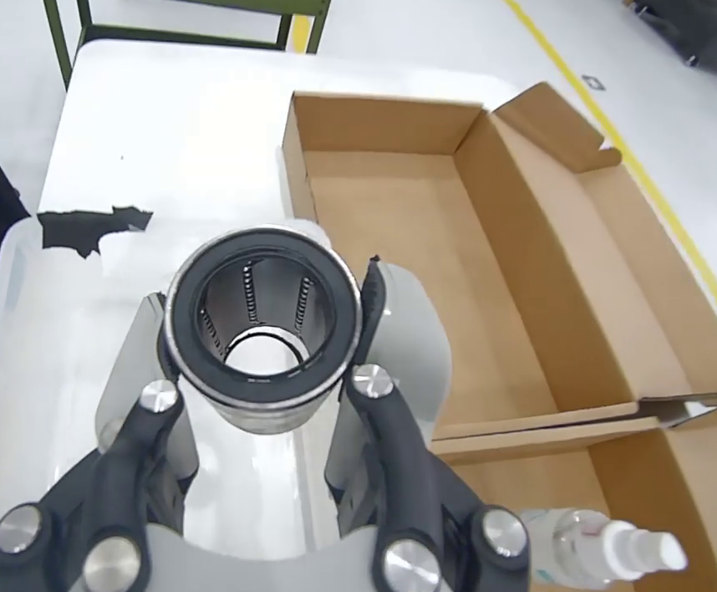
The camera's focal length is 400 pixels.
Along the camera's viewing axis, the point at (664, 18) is 109.0 inches out.
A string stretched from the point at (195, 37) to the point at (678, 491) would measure 56.6 inches.
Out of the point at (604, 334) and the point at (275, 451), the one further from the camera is the point at (604, 334).
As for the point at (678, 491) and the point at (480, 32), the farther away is the point at (480, 32).
